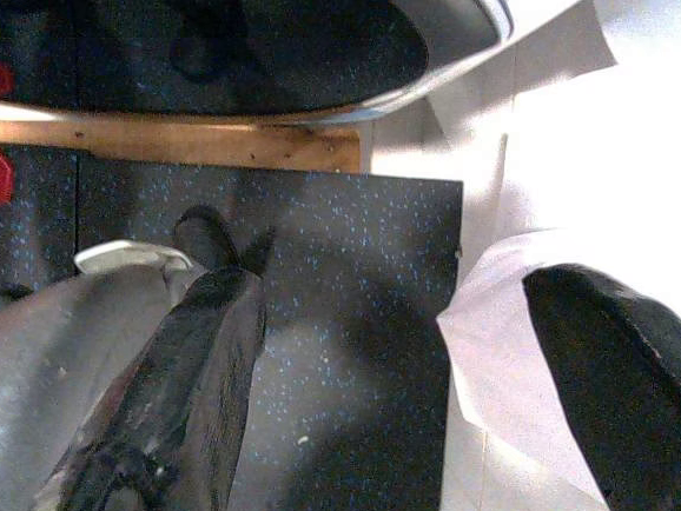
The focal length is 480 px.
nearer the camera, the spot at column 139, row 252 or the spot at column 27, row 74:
the spot at column 139, row 252
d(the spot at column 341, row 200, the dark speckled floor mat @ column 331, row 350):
7.6 inches
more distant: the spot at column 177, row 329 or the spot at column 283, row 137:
the spot at column 283, row 137
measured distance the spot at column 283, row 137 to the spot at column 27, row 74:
11.7 inches
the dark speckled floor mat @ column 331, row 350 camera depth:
24.6 inches
